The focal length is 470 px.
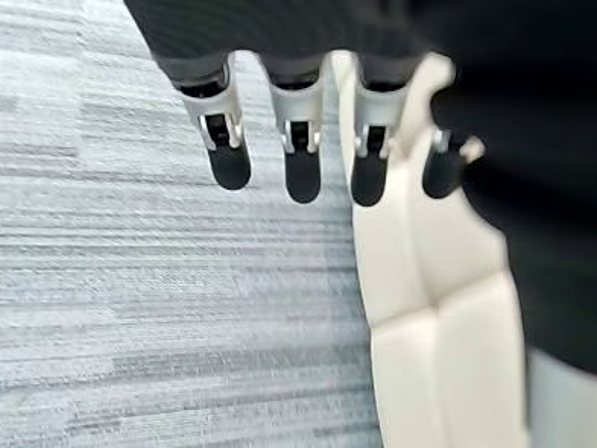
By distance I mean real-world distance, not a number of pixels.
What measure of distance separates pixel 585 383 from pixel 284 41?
0.230 ft

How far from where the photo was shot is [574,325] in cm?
5.9

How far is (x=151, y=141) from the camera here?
75.8cm

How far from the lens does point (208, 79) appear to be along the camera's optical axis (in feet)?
0.388

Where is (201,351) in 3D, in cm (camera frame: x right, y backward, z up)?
(-13.0, -65.7, -17.4)

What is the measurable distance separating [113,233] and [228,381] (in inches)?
10.03

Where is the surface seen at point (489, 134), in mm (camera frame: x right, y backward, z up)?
(24, -59, 11)

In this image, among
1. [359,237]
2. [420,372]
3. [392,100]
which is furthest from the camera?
[359,237]

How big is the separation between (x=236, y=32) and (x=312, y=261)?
67.1cm

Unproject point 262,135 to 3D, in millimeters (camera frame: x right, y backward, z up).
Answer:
(-56, -809, 141)

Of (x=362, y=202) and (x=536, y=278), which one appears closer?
(x=536, y=278)

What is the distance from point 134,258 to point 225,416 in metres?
0.246

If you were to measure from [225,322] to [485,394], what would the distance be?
1.307 feet

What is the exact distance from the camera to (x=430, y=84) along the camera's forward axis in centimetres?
49.4

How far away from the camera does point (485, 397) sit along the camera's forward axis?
37.4 centimetres

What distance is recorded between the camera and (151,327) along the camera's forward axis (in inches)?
25.85

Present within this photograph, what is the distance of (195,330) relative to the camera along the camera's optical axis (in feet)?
2.184

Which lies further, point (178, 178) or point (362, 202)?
point (178, 178)

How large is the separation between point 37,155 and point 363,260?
0.458m

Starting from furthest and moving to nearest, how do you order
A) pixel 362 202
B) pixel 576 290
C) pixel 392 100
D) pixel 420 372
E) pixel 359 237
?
pixel 359 237 > pixel 420 372 > pixel 362 202 > pixel 392 100 > pixel 576 290

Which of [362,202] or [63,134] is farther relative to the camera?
[63,134]

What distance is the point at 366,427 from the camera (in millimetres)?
661

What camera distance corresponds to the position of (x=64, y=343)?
628 millimetres
